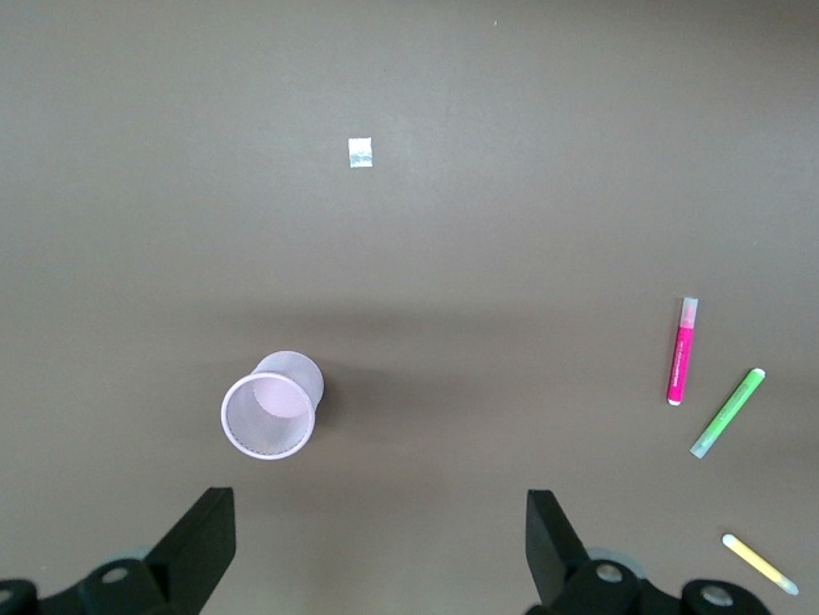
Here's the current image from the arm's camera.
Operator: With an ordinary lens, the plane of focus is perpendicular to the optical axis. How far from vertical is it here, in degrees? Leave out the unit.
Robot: 79
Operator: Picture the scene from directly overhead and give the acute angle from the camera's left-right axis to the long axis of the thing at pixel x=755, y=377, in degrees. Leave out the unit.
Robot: 59
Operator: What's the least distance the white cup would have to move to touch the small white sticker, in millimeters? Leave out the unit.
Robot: 213
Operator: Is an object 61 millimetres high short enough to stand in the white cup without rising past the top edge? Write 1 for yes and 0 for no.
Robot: 1
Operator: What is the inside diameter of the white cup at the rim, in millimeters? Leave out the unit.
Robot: 84
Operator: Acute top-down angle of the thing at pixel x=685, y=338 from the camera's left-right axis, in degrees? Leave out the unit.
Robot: 86
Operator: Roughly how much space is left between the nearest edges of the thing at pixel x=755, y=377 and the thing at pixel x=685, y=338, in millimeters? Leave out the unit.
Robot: 55
